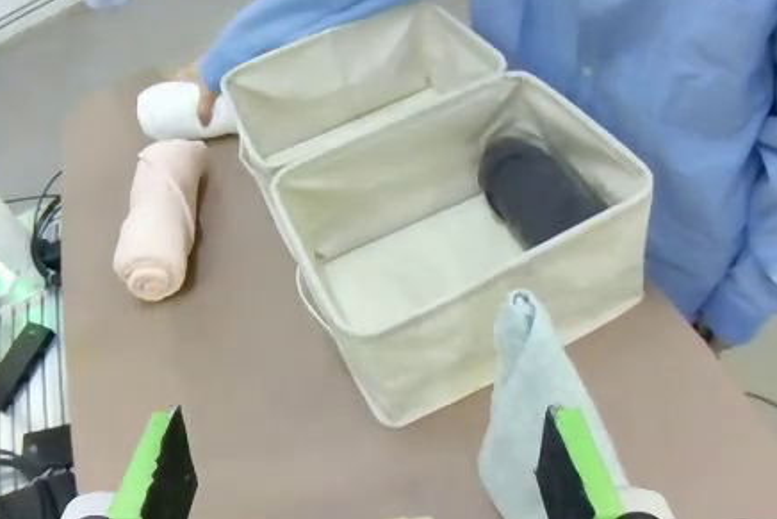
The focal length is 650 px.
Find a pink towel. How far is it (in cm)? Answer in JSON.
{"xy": [159, 229], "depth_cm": 68.4}
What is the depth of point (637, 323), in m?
0.558
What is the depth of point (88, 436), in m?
0.614
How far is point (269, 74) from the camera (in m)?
0.766
